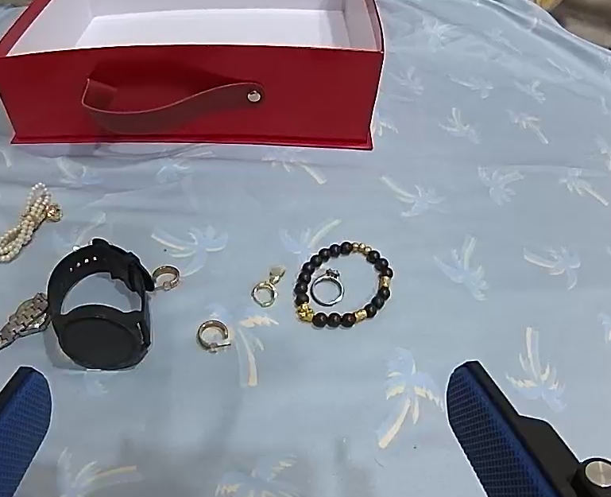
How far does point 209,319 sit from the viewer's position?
0.284m

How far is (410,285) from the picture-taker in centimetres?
31.3

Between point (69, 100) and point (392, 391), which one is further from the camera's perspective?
point (69, 100)

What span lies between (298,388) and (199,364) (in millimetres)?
56

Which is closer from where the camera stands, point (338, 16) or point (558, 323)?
point (558, 323)

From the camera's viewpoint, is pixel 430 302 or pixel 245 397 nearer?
pixel 245 397

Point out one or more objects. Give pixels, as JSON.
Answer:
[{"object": "ring", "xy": [326, 290]}]

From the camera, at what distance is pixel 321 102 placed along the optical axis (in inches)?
14.72

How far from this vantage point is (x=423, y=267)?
324mm

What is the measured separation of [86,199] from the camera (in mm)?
342

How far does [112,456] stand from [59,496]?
1.41 inches

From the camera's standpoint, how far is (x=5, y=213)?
32.7cm

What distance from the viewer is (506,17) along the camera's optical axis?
56.9 centimetres

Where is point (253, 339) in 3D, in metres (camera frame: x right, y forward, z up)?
(-0.029, 0.277, -0.052)

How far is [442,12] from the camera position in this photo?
559mm

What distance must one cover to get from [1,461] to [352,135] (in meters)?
0.366

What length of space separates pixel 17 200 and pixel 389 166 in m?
0.300

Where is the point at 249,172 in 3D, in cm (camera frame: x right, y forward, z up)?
(-4.2, 37.6, 5.8)
